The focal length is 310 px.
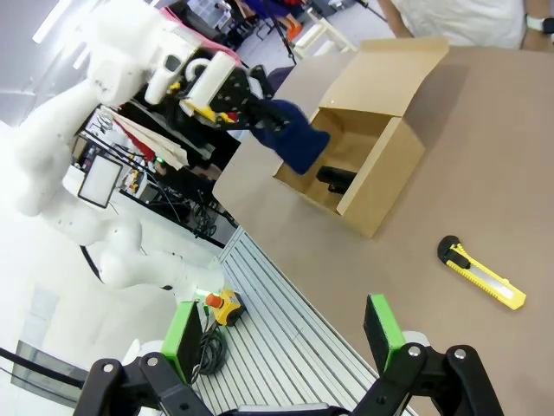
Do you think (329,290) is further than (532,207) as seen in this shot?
Yes

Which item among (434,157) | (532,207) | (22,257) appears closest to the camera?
(532,207)

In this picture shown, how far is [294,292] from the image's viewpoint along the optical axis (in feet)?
2.480

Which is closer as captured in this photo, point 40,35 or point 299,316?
point 299,316

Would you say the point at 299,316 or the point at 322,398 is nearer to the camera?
the point at 322,398

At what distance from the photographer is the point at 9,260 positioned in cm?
146.2

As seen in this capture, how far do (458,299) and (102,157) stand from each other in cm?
118.4

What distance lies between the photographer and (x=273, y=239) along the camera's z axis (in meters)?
0.689

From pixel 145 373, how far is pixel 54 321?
7.728ft

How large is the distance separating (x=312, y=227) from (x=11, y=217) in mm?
1861

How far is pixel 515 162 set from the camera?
344mm

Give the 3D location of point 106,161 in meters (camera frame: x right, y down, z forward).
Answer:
(-0.648, -0.201, 1.057)

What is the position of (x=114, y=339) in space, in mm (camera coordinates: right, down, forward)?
(-1197, 915, 1962)

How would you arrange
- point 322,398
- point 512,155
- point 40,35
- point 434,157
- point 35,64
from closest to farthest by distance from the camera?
1. point 512,155
2. point 434,157
3. point 322,398
4. point 40,35
5. point 35,64

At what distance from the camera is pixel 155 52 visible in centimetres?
38.2

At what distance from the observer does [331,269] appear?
529 mm

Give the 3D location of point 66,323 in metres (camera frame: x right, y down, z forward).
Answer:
(-1.504, 0.775, 1.776)

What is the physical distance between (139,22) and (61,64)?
4.453 meters

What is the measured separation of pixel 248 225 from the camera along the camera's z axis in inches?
31.45

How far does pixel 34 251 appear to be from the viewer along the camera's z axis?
61.01 inches

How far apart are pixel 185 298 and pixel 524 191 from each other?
2.970ft

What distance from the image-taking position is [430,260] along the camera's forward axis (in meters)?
0.395

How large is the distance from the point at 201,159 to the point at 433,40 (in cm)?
180.9
